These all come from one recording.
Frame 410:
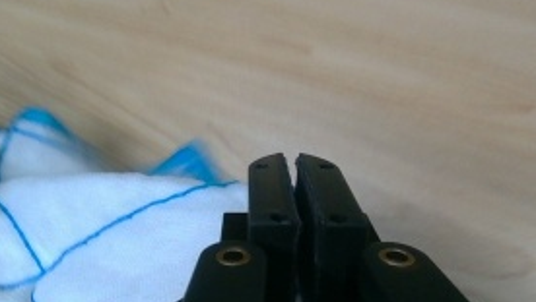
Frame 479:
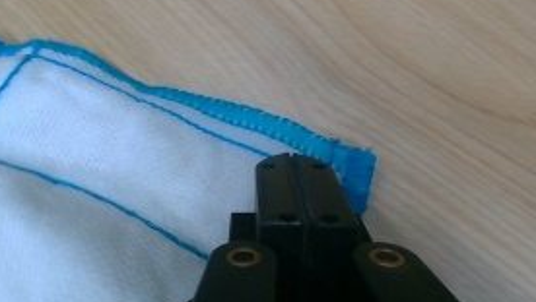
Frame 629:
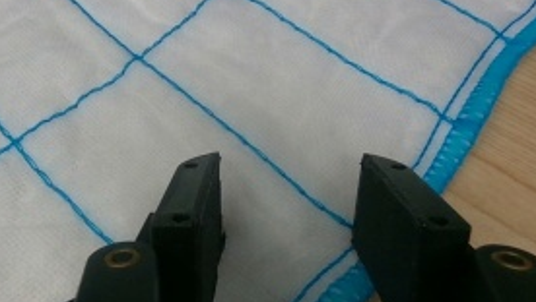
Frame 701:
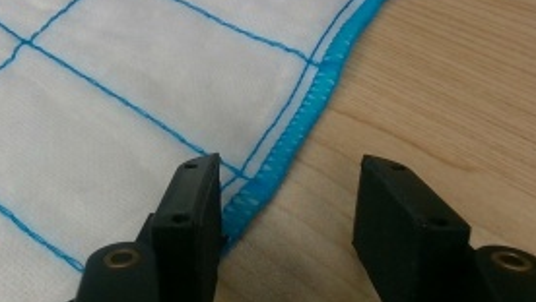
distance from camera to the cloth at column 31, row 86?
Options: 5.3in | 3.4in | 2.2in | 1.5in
5.3in
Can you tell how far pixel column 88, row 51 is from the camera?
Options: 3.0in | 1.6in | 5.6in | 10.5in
5.6in
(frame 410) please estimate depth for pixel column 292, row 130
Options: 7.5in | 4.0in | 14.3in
7.5in
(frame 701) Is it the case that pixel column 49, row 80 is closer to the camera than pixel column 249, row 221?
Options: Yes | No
No
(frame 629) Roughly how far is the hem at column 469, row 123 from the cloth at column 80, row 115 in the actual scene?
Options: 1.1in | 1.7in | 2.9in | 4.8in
4.8in
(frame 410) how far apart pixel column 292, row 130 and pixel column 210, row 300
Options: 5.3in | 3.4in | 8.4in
5.3in
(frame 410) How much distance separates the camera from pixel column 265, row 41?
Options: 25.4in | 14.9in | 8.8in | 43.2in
8.8in
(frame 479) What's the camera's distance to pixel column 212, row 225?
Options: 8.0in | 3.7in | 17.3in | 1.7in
3.7in
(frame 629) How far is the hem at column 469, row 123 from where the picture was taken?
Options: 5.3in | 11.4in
5.3in
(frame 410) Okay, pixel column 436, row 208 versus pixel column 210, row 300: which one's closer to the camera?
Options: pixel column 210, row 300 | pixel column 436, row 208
pixel column 210, row 300
